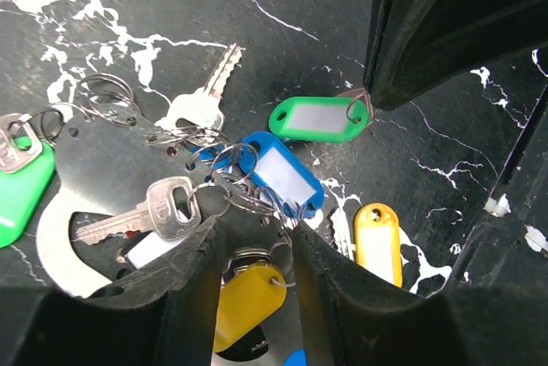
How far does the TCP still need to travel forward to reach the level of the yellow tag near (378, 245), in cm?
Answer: Roughly 0.9 centimeters.
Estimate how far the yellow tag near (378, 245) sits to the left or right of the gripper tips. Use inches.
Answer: Right by 2.4 inches.
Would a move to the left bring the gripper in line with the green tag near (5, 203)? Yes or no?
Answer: Yes.
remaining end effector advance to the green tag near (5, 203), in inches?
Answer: Roughly 0.2 inches.
